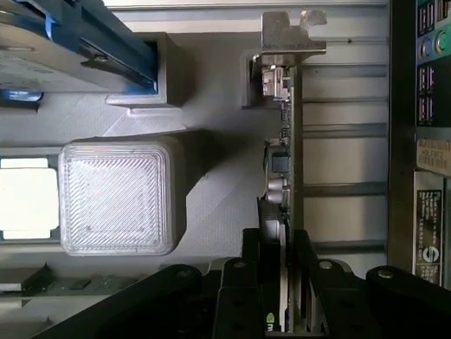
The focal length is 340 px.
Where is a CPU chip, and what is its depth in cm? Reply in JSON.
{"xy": [22, 198], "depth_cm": 20.5}
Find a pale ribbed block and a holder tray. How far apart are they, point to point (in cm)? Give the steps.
Pale ribbed block: pixel (116, 197), depth ≈ 7.9 cm
Holder tray: pixel (220, 175), depth ≈ 22.3 cm
Difference in the image plane ≈ 1.7 cm
Depth difference = 22.3 − 7.9 = 14.4 cm
Straight-line distance = √(difference in the image plane² + depth difference²) = √(1.7² + 14.4²) = 14.5 cm
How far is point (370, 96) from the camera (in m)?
0.226
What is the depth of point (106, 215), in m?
0.079
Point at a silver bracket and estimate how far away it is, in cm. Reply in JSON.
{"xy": [290, 33], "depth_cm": 12.8}
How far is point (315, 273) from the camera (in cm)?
10.3
